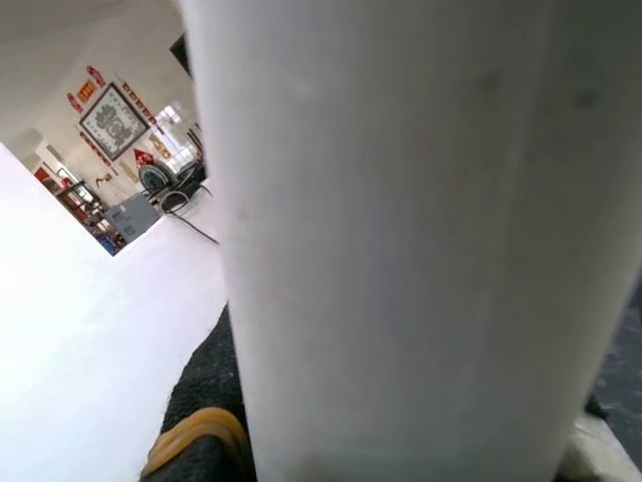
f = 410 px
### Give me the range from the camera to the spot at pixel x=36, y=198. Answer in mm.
900 millimetres

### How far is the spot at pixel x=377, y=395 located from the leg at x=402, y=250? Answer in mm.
22 millimetres

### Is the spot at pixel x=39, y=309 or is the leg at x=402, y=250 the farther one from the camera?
the spot at pixel x=39, y=309

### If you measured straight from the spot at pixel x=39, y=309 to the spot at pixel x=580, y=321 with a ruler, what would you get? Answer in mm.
1021 millimetres

